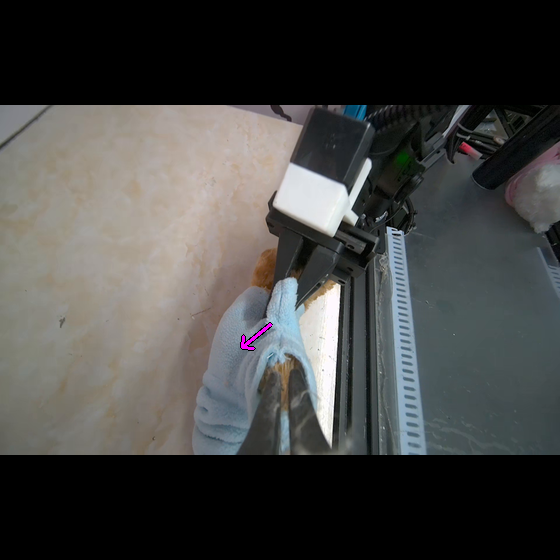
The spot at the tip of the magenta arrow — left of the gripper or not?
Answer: yes
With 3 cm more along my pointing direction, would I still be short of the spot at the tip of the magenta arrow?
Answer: yes
